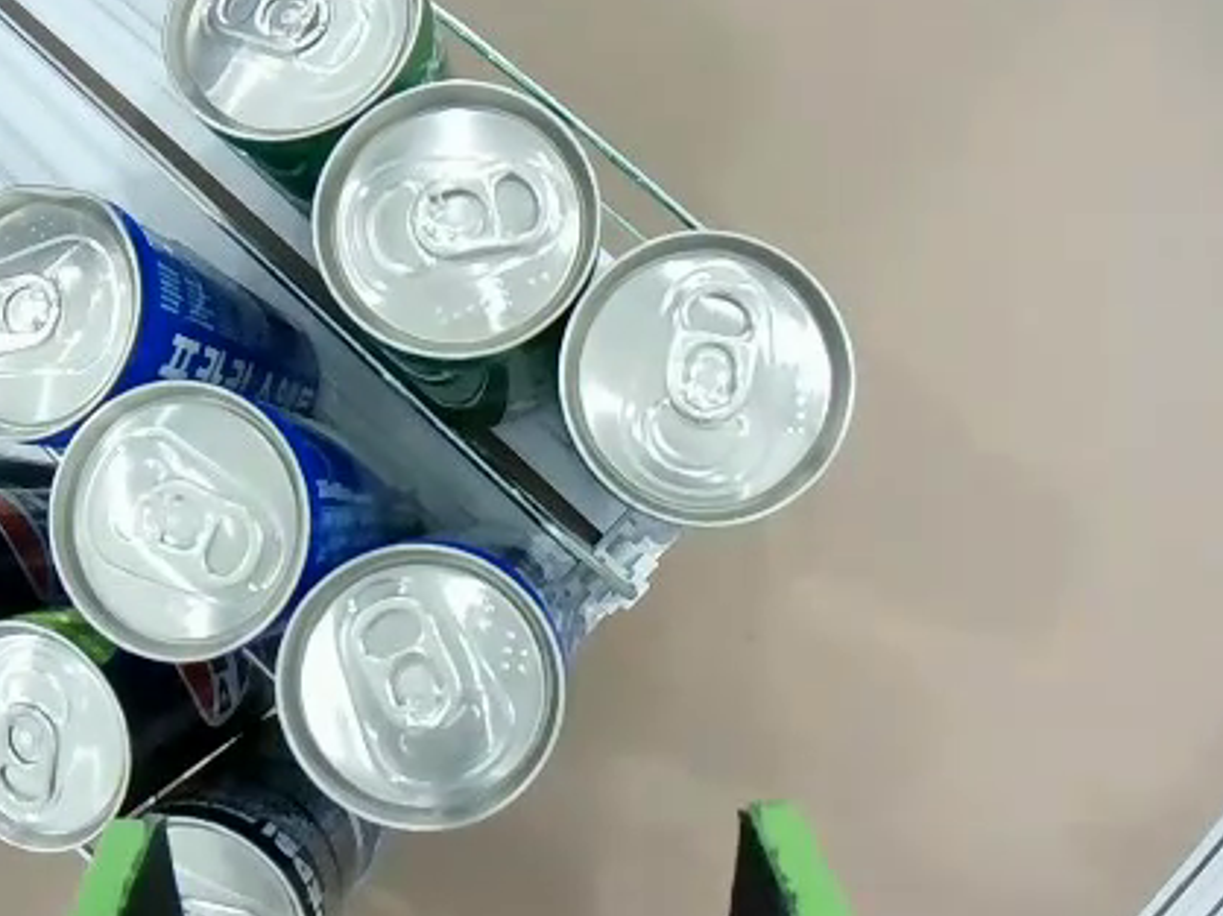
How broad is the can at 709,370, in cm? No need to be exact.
5 cm.
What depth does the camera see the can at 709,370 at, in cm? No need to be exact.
18 cm.
